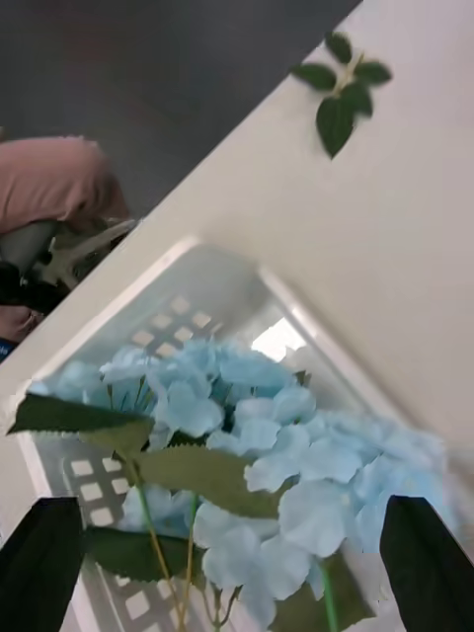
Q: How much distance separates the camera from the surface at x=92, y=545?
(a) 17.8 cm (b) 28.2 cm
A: b
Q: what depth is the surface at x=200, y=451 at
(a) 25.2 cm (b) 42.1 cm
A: a
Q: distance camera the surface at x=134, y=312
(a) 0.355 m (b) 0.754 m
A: a
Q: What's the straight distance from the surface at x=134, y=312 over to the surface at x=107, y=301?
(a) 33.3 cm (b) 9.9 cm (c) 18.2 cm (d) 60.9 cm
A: c
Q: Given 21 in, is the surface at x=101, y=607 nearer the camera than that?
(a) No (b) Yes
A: b
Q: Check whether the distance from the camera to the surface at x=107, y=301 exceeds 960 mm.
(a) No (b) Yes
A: a
